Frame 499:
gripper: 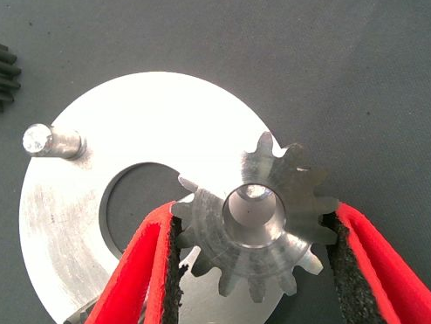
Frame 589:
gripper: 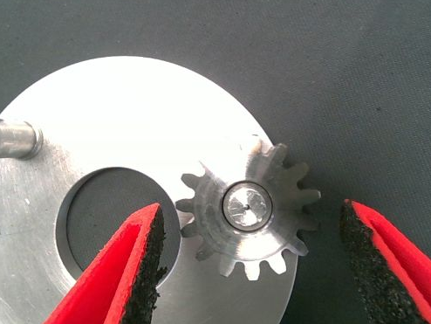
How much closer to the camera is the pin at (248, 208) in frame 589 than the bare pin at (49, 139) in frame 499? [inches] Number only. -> 2
